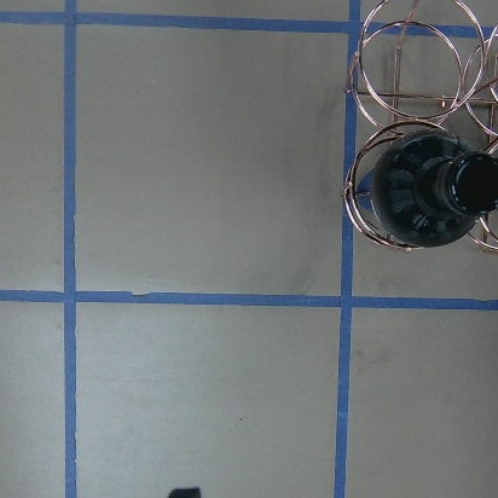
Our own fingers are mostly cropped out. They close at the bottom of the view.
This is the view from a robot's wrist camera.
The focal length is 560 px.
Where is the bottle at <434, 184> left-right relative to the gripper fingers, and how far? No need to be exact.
4 cm to the right to line up with the bottle at <434, 184>.
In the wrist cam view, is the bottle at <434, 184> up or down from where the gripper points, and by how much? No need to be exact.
Move 10 cm up.
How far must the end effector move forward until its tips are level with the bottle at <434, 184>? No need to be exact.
About 12 cm, forward only.
